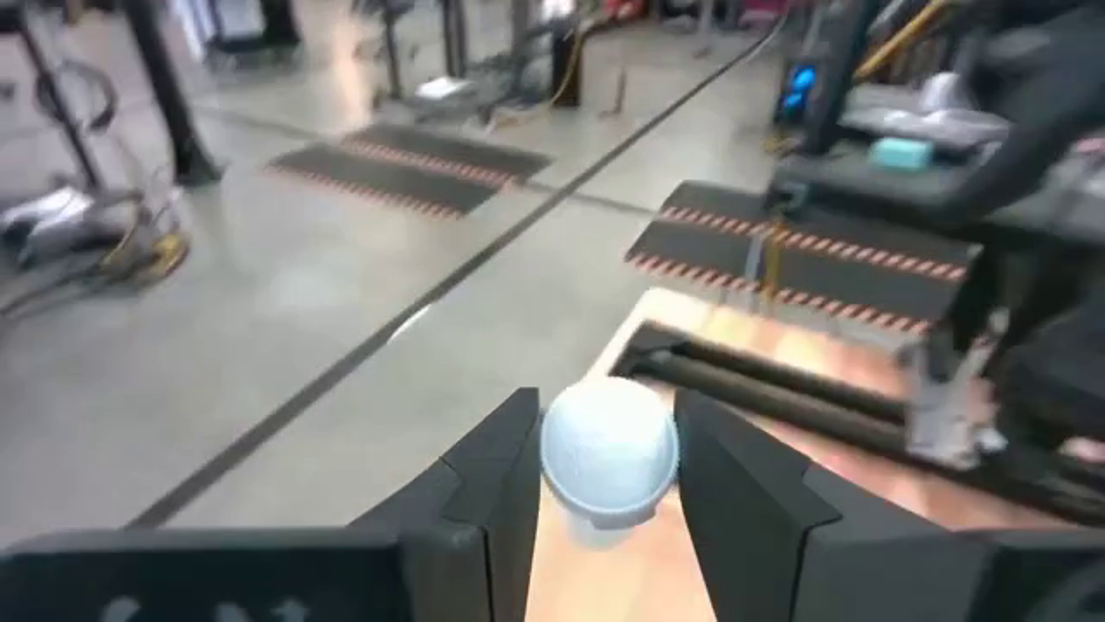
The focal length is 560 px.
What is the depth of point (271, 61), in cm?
507.0
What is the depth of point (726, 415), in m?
0.092
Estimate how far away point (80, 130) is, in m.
2.541
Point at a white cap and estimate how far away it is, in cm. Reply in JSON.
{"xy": [608, 425], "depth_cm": 10.3}
